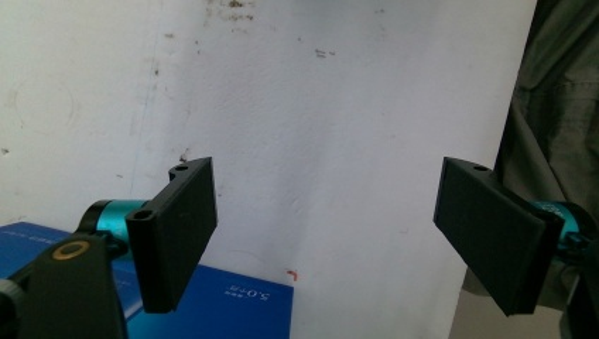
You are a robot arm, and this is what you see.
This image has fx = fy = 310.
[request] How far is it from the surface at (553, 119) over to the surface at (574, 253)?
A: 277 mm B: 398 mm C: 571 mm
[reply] A
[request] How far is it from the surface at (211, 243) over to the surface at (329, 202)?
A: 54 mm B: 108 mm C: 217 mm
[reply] B
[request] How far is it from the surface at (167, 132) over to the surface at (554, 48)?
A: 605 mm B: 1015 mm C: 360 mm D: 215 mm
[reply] C
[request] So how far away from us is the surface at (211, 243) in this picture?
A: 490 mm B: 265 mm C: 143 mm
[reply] B
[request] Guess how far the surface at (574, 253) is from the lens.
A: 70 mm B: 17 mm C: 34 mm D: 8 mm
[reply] A
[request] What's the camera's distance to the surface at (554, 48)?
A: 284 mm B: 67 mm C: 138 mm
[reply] A
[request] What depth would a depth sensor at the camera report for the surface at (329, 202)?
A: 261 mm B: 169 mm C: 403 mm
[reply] A
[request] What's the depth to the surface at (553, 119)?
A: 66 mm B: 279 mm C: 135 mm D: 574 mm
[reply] B
